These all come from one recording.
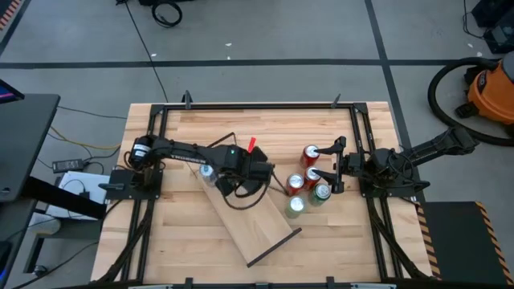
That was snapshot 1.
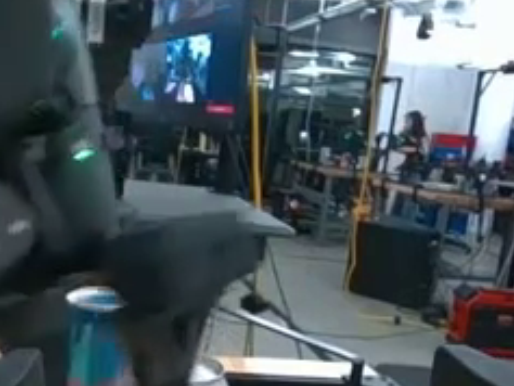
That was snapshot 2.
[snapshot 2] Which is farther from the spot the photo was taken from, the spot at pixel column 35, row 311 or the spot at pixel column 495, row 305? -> the spot at pixel column 495, row 305
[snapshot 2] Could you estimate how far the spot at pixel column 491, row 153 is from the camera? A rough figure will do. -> 5.7m
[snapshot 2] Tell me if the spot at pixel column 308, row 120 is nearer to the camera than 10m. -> yes
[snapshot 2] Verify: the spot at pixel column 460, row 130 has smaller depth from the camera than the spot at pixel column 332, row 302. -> no
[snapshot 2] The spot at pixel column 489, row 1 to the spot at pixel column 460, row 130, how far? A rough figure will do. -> 1.0m
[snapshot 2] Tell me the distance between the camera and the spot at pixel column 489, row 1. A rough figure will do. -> 5.7m
